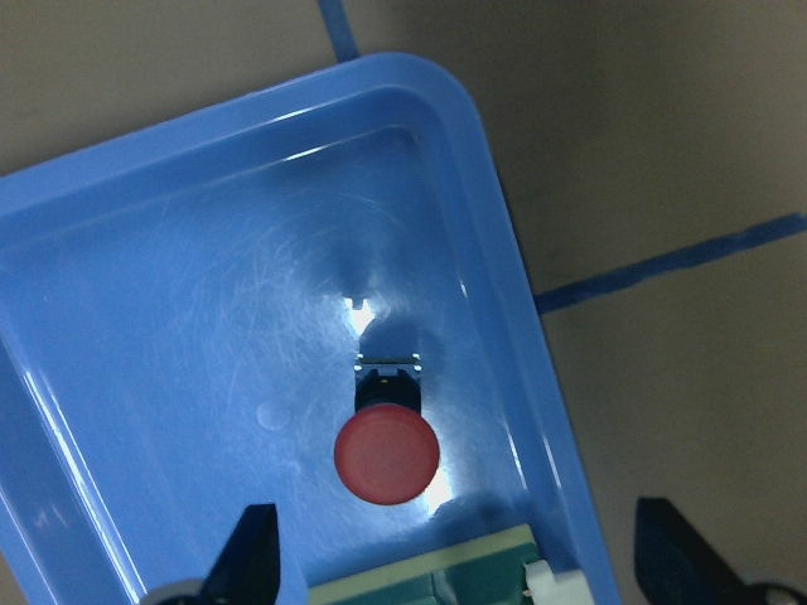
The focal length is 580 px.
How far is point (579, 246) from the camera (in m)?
0.27
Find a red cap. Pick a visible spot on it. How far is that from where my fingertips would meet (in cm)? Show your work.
Where the fingertips would meet: pixel (452, 514), depth ≈ 16.0 cm
Red cap: pixel (387, 450), depth ≈ 21.0 cm
Ahead = object depth - fingertip depth = 21.0 - 16.0 = 5.0 cm
Right of the fingertips ≈ -1.9 cm
Down from the fingertips ≈ -0.5 cm
Total distance = sqrt(ahead^2 + right^2 + down^2) = sqrt(5.0^2 + (-1.9)^2 + (-0.5)^2) = 5.4 cm
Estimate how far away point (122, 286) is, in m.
0.27
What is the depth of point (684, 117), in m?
0.26
